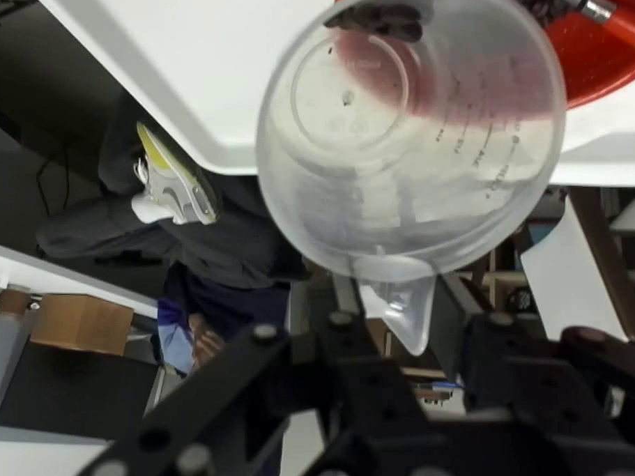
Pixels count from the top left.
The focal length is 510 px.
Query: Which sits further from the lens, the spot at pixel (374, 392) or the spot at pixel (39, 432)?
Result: The farther one is the spot at pixel (39, 432).
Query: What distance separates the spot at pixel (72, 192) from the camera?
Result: Its depth is about 2018 mm.
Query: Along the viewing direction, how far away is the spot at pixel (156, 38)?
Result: It's roughly 399 mm from the lens.
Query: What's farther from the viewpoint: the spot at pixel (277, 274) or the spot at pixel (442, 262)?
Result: That's the spot at pixel (277, 274).
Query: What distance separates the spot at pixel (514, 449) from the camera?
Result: Maybe 92 mm.
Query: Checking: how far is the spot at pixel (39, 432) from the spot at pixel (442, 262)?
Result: 2108 mm or so.
